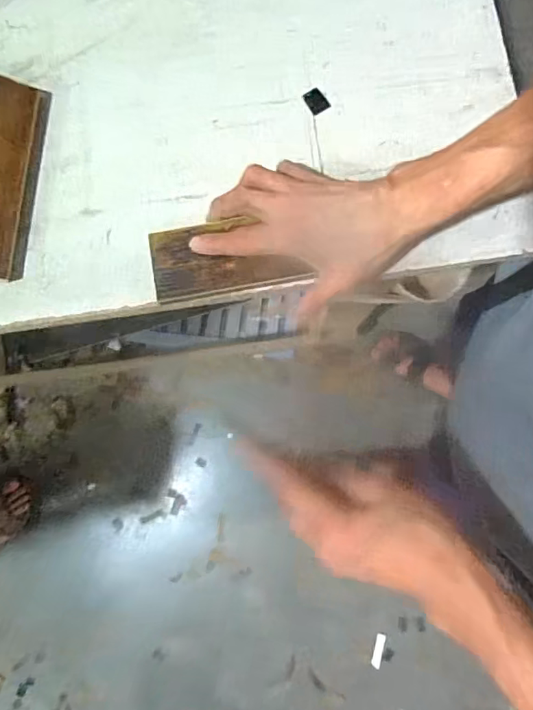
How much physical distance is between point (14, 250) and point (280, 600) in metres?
1.054

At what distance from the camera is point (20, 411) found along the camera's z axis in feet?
4.287

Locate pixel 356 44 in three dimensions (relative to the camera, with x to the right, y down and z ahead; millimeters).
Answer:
(85, -293, 462)

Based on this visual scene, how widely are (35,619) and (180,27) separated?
130.3 centimetres

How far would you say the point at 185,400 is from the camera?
4.259 ft

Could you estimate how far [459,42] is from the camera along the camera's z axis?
1.492 ft

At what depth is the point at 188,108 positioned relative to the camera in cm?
46.4

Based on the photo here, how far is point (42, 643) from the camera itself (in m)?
1.287

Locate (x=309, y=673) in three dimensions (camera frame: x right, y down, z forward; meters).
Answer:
(0.100, 0.709, 1.236)

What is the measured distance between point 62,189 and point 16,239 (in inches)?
2.34

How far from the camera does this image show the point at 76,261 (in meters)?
0.455

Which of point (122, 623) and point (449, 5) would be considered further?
point (122, 623)

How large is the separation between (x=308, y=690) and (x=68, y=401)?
858 mm

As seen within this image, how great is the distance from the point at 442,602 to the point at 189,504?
39.57 inches

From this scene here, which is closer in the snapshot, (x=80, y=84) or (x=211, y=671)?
(x=80, y=84)

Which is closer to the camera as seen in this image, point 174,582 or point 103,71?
point 103,71

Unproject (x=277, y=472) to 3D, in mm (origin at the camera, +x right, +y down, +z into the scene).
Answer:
(28, 270, 1251)

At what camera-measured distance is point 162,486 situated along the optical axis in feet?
4.197

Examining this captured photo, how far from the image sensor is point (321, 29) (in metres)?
0.467

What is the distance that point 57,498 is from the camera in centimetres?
127.5

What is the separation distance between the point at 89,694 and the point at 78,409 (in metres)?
0.634
